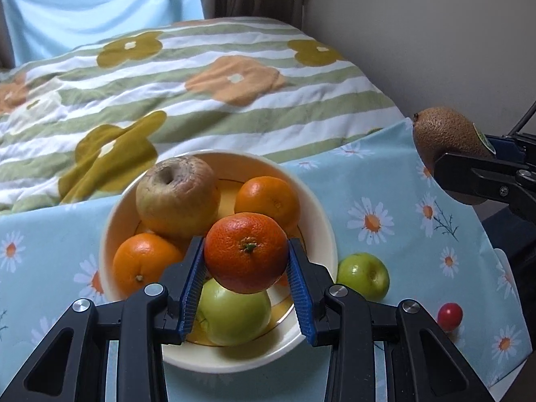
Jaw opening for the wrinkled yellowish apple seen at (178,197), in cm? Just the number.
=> 6.8
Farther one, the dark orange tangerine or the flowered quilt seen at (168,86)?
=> flowered quilt
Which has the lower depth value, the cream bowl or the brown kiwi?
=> brown kiwi
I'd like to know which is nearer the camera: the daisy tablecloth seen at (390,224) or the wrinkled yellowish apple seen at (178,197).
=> wrinkled yellowish apple
